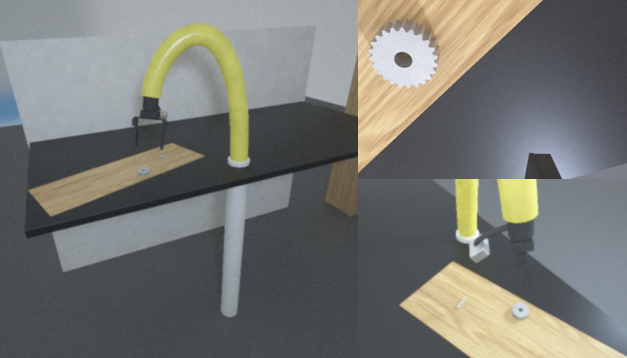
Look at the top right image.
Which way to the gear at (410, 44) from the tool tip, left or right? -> Left.
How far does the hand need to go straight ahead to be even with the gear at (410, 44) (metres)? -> 0.094 m.
